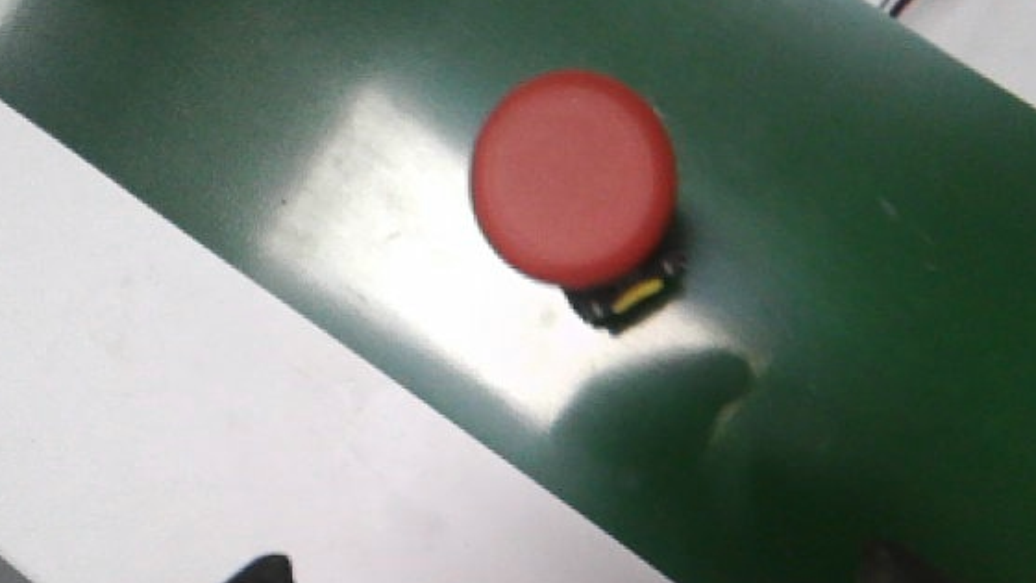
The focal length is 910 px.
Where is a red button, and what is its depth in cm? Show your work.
Position in the image: (572, 160)
Endpoints: (539, 278), (609, 77)
Apparent size = √((609 - 539)² + (278 - 77)²) = 213 px
Physical size ≈ 3.8 cm
Depth = focal length × physical size / apparent size = 910 × 3.8 / 213 = 16.2 cm
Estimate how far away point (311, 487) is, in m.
0.316
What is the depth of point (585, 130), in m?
0.162
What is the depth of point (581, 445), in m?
0.236
